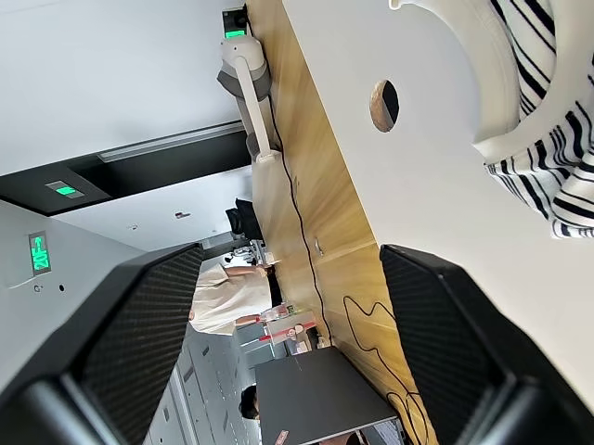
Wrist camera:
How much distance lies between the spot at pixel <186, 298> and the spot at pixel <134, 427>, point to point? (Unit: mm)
Roughly 34 millimetres in a straight line.
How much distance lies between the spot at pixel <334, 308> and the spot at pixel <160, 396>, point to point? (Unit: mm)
Roughly 655 millimetres in a straight line.
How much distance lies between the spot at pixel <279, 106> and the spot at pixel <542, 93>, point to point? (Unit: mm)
Roughly 564 millimetres in a straight line.
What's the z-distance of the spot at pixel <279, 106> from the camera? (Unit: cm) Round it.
Estimated at 63 centimetres.
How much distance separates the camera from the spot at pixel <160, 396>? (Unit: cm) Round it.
Approximately 7 centimetres.
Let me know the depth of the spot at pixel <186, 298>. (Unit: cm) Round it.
Depth: 9 centimetres.
